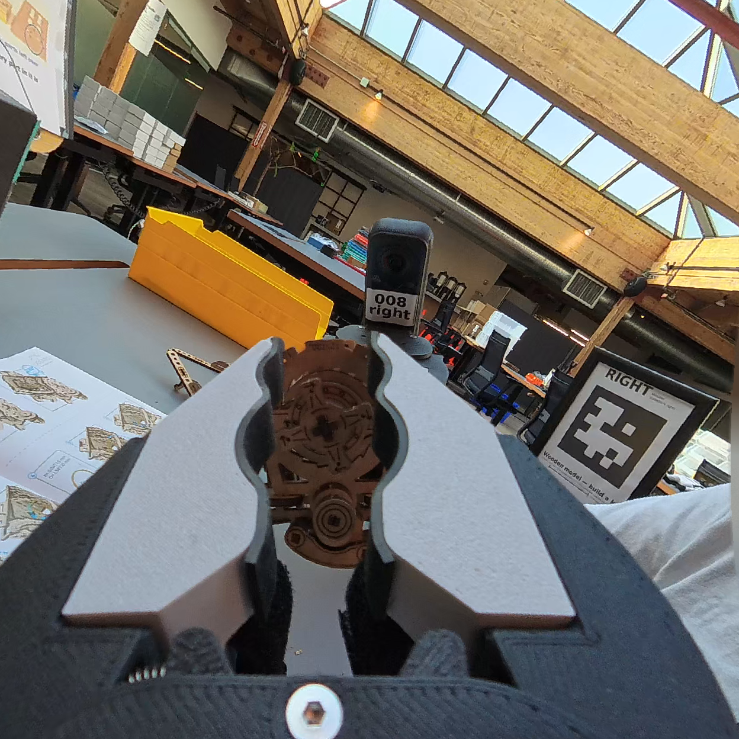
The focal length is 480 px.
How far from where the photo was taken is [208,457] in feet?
0.283

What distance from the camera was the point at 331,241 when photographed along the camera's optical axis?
3.346 meters

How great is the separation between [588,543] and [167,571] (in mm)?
63

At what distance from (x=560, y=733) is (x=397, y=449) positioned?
5.4 centimetres

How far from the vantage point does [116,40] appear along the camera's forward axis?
374.1cm

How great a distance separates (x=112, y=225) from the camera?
379.4cm

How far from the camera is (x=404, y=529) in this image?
0.246 ft

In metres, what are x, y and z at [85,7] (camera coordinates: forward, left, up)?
(4.560, 2.818, 3.533)

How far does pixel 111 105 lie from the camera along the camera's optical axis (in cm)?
278.7

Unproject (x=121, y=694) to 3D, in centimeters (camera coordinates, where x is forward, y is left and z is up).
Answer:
(4.9, 2.7, -3.6)

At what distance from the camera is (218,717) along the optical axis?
0.156 ft

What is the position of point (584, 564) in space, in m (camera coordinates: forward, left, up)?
(0.072, -0.031, -0.029)

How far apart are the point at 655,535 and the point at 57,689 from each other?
486 millimetres

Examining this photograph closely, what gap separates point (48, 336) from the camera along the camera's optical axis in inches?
15.56

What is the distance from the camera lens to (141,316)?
21.96 inches
